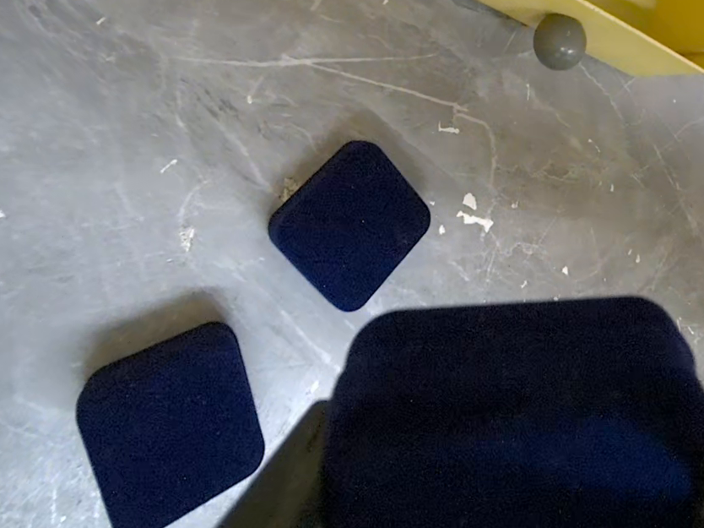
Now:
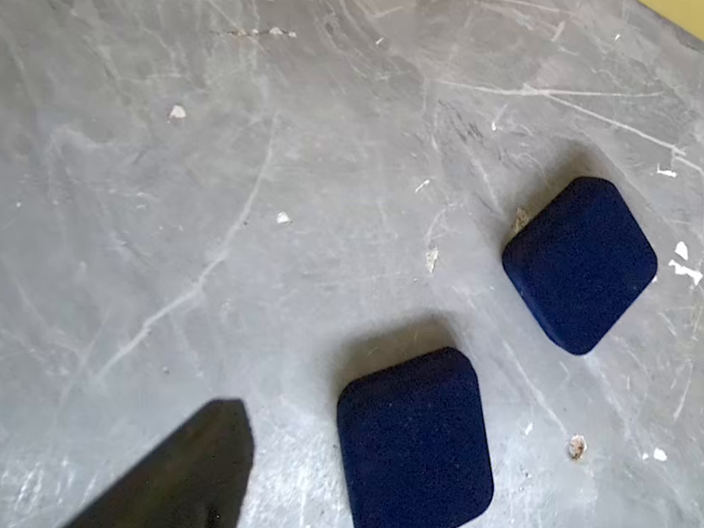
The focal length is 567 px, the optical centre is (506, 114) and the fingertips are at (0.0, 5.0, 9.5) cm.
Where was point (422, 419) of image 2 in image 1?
[171, 395]
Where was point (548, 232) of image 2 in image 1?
[312, 199]
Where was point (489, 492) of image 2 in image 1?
[258, 451]
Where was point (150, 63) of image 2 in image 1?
out of view
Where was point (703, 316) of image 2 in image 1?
[496, 259]
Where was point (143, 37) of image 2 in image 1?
out of view
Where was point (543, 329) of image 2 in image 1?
[319, 291]
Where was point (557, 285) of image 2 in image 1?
[323, 248]
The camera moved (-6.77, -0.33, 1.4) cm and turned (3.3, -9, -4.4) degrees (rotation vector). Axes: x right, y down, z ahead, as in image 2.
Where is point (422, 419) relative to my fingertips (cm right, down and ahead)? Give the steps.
Same point in image 1: (171, 395)
Lens distortion: small
Corrected for the turn = (171, 395) rotated by (-3.3, 9, 4.4) degrees = (254, 391)
Disparity in x = 254 - 422 = -168 px
Pixels from centre = 254 - 506 = -252 px
Depth = (focal length × move right - pixels from centre × move ahead) / disparity = (567 × (-6.77) - (-252) × 1.4) / (-168) = (-3838.59 - (-352.8)) / (-168) = -3485.79 / (-168) = 20.7 cm
Right of the camera ≈ -3.1 cm
Down from the camera ≈ 10.4 cm
Offset = (right, down, depth) - fingertips = (-3.1, 10.4, 20.7) - (0.0, 5.0, 9.5) = (-3.1, 5.4, 11.2) cm
Is that point where the fingertips would close? no
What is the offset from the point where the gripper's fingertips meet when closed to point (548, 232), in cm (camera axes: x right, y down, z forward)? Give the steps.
Same point in image 1: (312, 199)
Lens distortion: small
Corrected for the turn = (312, 199) rotated by (-3.3, 9, 4.4) degrees = (399, 217)
Disparity in x = 399 - 548 = -149 px
Pixels from centre = 399 - 506 = -107 px
Depth = (focal length × move right - pixels from centre × move ahead) / disparity = (567 × (-6.77) - (-107) × 1.4) / (-149) = (-3838.59 - (-149.8)) / (-149) = -3688.79 / (-149) = 24.8 cm
Right of the camera ≈ 1.8 cm
Down from the camera ≈ 4.9 cm
Offset = (right, down, depth) - fingertips = (1.8, 4.9, 24.8) - (0.0, 5.0, 9.5) = (1.8, -0.1, 15.3) cm
Is that point where the fingertips would close? no
